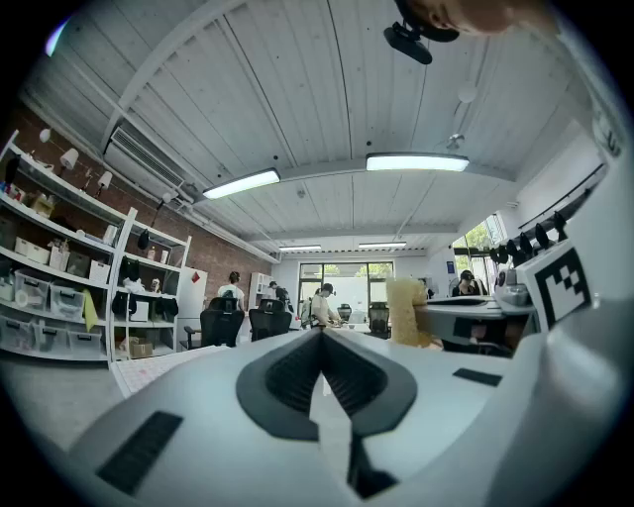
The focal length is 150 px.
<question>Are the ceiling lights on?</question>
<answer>Yes, the ceiling lights are on.</answer>
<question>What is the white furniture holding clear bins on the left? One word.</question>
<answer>Shelves</answer>
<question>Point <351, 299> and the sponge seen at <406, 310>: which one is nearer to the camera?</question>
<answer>The sponge seen at <406, 310>.</answer>
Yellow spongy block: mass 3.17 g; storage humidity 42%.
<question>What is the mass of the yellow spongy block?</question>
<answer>3.17 g</answer>
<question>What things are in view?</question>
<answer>There are shelves with plastic bins, office chairs, desks, people, ceiling lights, windows, a yellow spongy block and a black-and-white marker.</answer>
